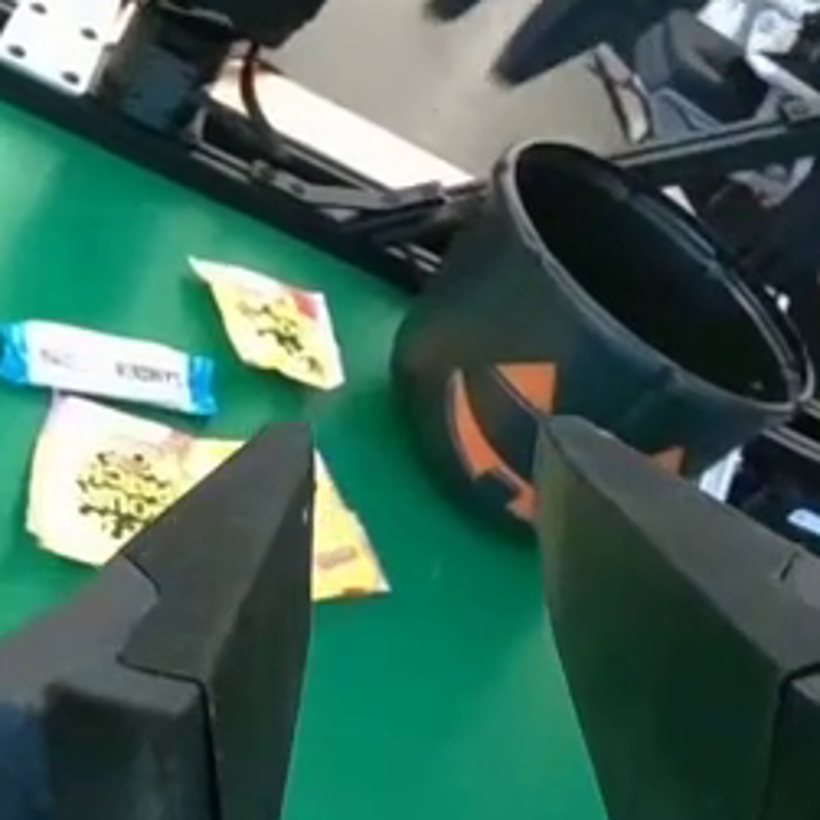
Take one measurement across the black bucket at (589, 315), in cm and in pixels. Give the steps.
Real size ~ 14.3 cm
Edges: (444, 266), (724, 452)
Size in the image = sqrt((724 - 444)**2 + (452 - 266)**2) = 336 px
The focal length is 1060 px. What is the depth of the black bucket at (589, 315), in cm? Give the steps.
Depth = focal length * real size / size in the image = 1060 * 14.3 / 336 = 45.1 cm
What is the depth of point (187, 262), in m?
0.531
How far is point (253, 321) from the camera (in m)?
0.506
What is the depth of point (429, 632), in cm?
43.5
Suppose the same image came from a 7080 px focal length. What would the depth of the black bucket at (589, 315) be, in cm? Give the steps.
Depth = focal length * real size / size in the image = 7080 * 14.3 / 336 = 301.3 cm
